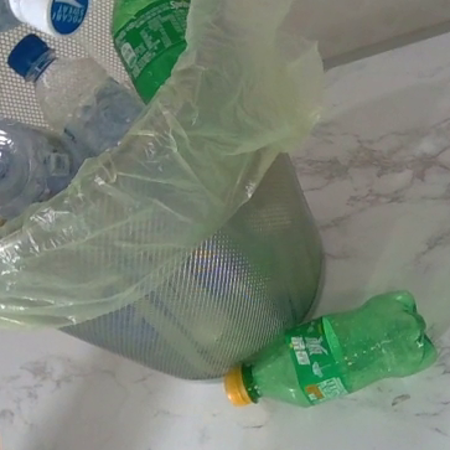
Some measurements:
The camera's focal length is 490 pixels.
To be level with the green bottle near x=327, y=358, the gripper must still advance 21 centimetres.
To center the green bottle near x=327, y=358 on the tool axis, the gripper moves 7 centimetres right and 15 centimetres down.
